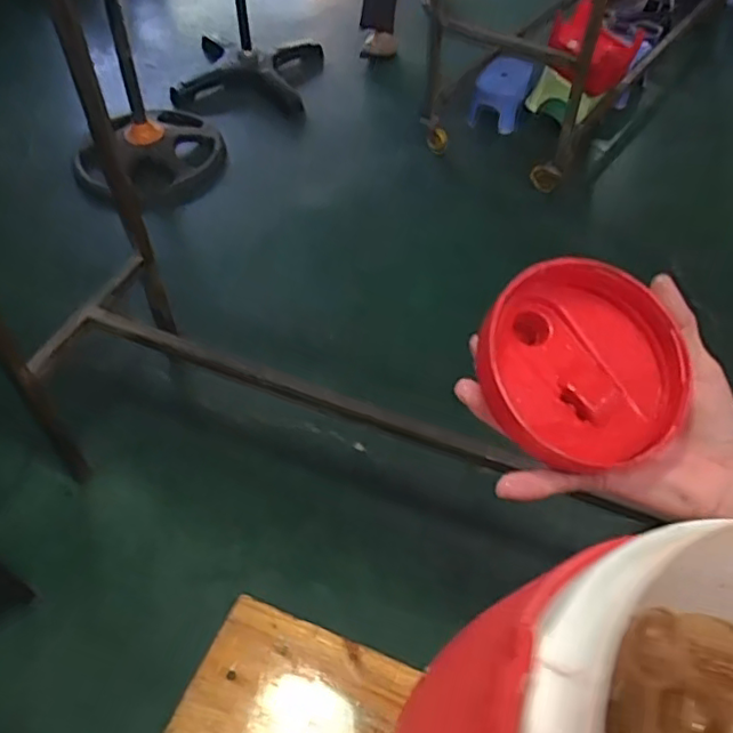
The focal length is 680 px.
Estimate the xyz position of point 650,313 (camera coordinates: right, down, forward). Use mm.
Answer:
(151, -28, 363)

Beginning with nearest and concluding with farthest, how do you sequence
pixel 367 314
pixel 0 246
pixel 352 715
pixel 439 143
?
pixel 352 715 < pixel 367 314 < pixel 0 246 < pixel 439 143

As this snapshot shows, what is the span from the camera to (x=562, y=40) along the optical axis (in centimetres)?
202.1

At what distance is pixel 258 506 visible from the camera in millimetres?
1463

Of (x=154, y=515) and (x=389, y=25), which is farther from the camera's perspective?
(x=389, y=25)

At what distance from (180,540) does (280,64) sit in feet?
6.122

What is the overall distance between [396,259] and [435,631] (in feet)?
3.470

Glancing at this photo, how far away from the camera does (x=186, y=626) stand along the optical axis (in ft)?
4.505

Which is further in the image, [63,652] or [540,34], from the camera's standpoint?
[540,34]

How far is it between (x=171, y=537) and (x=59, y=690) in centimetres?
33.8

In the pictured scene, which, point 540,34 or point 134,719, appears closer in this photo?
point 134,719

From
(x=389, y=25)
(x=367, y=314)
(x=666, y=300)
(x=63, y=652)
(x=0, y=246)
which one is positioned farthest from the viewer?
(x=389, y=25)

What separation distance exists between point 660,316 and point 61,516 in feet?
4.546

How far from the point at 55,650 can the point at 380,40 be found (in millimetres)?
2363

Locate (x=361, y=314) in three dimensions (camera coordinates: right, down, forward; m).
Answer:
(-0.014, -0.141, 1.847)

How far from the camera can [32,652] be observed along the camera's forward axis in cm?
125.3

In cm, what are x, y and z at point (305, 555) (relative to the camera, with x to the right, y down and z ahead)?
(-12.9, 40.0, 143.9)

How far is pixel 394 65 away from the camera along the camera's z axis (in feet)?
8.563

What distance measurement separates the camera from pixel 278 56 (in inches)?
100.28

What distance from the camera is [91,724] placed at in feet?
4.042

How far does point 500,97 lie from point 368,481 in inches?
58.48

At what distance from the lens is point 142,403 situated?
1.663 m

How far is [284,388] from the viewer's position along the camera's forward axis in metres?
1.230
